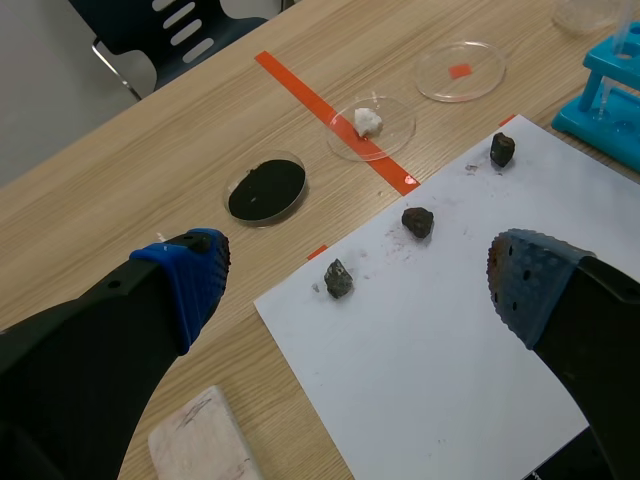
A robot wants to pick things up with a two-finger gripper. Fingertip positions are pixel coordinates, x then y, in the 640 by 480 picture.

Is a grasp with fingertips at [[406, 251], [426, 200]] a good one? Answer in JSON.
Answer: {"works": true}

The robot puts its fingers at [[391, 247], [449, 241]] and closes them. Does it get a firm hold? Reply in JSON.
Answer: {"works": false, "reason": "slips"}

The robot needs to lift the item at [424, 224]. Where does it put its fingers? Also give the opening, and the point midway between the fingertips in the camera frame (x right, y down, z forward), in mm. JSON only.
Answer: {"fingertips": [[389, 228], [446, 222]], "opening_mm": 47, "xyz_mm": [79, -18, 330]}

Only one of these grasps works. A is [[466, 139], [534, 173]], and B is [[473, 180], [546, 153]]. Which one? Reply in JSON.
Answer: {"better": "A", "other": "slips"}

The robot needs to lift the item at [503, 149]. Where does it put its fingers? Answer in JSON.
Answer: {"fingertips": [[477, 153], [527, 157]]}

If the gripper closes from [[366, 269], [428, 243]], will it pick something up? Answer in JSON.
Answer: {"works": false, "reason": "misses"}

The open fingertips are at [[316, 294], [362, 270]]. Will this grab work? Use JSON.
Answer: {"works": true}

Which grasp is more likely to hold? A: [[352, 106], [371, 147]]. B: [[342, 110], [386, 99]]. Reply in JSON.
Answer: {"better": "A", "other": "misses"}

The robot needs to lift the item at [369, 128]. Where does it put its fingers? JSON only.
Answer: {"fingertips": [[345, 131], [391, 119]]}

